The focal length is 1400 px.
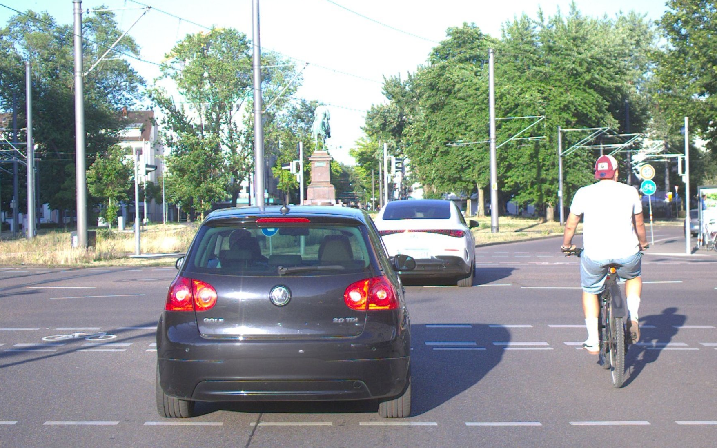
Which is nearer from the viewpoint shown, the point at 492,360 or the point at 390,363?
the point at 390,363

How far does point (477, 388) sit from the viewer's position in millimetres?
11218

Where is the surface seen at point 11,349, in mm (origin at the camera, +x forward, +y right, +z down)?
(14047, -3478, 1248)

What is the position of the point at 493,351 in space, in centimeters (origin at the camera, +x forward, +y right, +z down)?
(1367, 132, 124)

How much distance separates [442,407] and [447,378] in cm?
146

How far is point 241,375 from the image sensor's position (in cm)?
870

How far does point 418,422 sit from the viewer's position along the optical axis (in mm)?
9204

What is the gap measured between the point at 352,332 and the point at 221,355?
832 millimetres

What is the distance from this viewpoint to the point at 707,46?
5358 cm

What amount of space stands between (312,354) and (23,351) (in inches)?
235

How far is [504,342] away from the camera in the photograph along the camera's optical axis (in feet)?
47.6

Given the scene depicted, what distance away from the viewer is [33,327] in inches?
639

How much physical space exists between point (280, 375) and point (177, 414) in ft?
3.08

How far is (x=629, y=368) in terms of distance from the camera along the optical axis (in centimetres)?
1063

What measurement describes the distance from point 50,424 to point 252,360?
1.61 m

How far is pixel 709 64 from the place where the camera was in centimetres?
5379

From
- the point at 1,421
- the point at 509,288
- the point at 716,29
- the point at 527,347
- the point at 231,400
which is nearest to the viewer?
the point at 231,400

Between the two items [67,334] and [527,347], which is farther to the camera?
[67,334]

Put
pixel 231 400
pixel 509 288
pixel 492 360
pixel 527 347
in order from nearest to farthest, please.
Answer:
pixel 231 400 < pixel 492 360 < pixel 527 347 < pixel 509 288

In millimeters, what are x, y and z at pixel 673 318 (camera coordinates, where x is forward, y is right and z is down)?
(17230, 3886, 1157)

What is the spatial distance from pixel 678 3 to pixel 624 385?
53.2 meters

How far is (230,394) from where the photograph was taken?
8.67m

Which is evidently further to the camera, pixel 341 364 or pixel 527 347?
pixel 527 347
